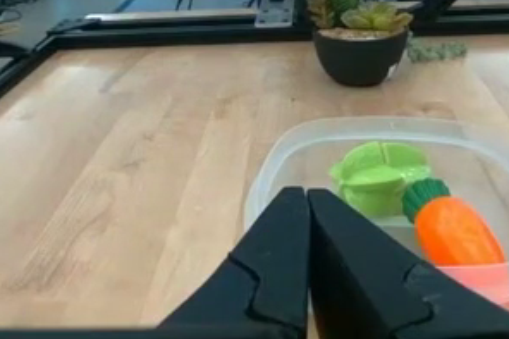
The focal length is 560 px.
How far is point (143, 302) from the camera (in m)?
0.330
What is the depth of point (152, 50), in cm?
75.3
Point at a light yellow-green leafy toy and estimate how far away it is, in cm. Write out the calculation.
Location: (380, 167)
Opposite edges: (351, 150), (403, 192)
Apparent size = √((403 − 351)² + (192 − 150)²) = 67 px
Physical size ≈ 4.6 cm
Distance = focal length × physical size / apparent size = 560 × 4.6 / 67 = 38.4 cm
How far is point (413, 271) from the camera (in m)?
0.071
